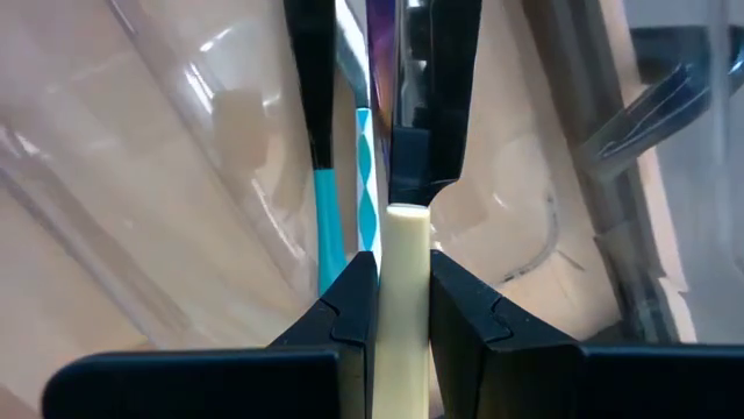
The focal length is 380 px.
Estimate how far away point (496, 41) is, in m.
0.167
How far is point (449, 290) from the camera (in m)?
0.079
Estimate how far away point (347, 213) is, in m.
0.179
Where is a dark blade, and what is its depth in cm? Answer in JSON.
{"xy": [440, 22], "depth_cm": 9.8}
